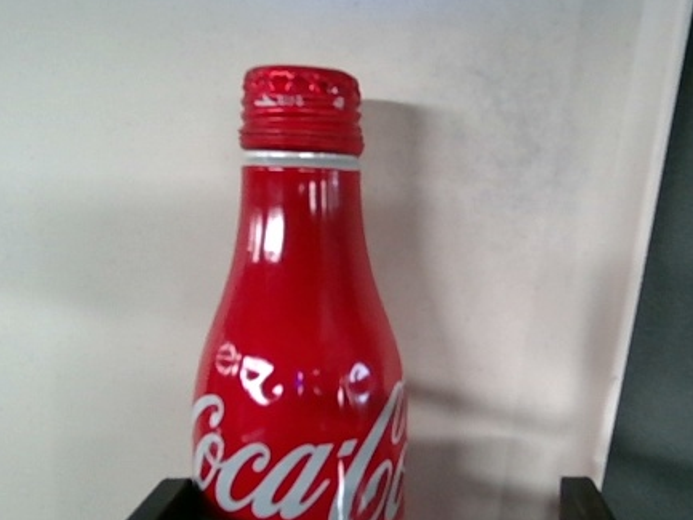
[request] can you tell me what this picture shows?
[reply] a shiny red coca-cola bottle with a red cap against a pale, off-white surface, with dark gripper tips at the bottom edge.
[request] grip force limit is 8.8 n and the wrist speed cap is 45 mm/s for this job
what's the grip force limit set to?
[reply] 8.8 n
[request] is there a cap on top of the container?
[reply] yes, there is
[request] What distance is there between the coke bottle located at 304,405 and the spot at 508,58? Measure in cm. Format: JSON
[reply] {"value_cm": 10.7}
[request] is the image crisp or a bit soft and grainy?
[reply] a bit soft and grainy
[request] Depth reading at the coke bottle located at 304,405? Measure in cm. Format: JSON
[reply] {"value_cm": 13.1}
